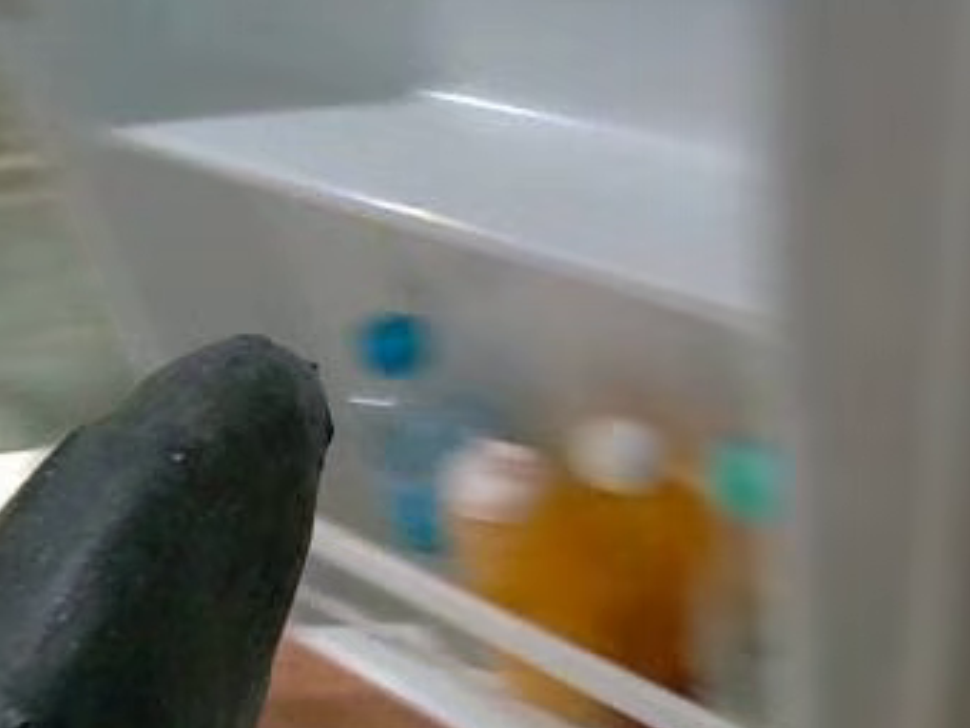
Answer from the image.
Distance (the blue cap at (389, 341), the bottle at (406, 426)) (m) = 0.051
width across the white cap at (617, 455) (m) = 0.031
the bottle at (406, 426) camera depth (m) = 0.535
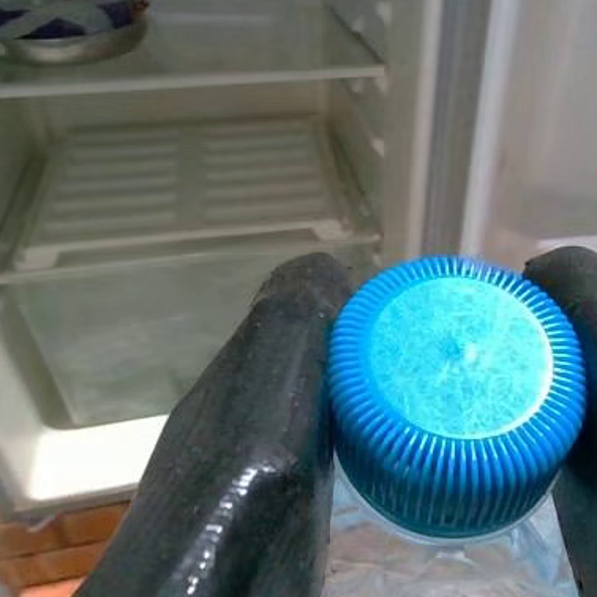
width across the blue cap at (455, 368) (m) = 0.029
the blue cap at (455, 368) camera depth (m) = 0.072
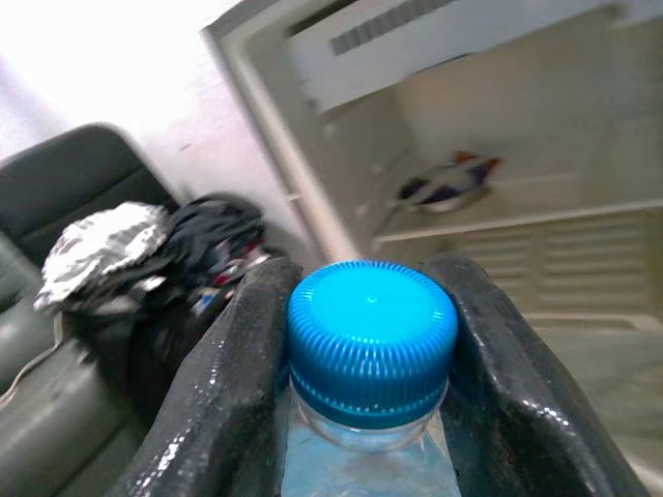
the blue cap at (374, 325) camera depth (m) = 0.067
